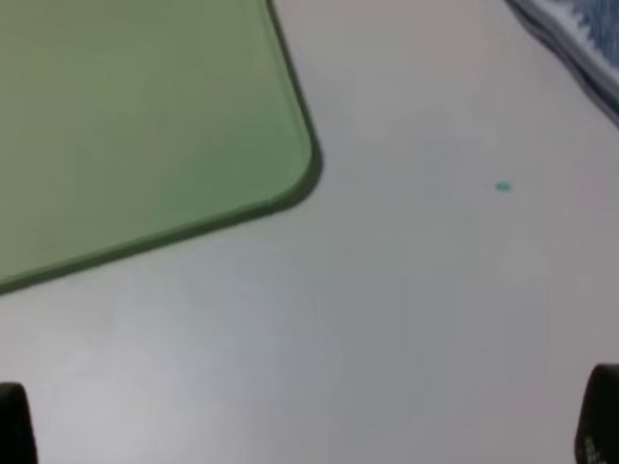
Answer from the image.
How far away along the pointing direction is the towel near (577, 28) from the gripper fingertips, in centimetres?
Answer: 30.7 centimetres.
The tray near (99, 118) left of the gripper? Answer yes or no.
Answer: Yes.
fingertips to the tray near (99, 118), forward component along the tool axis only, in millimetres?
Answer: 313 millimetres.
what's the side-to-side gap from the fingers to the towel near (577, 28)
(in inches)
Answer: 6.8 inches right.
